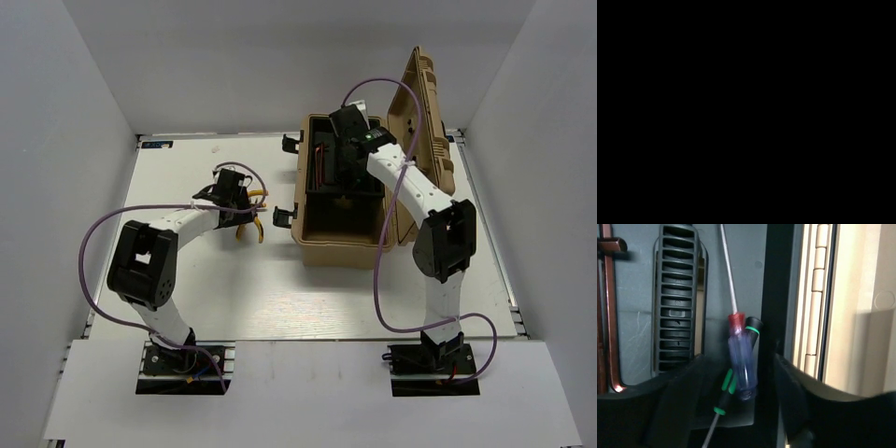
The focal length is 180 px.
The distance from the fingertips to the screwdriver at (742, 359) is 6 mm.
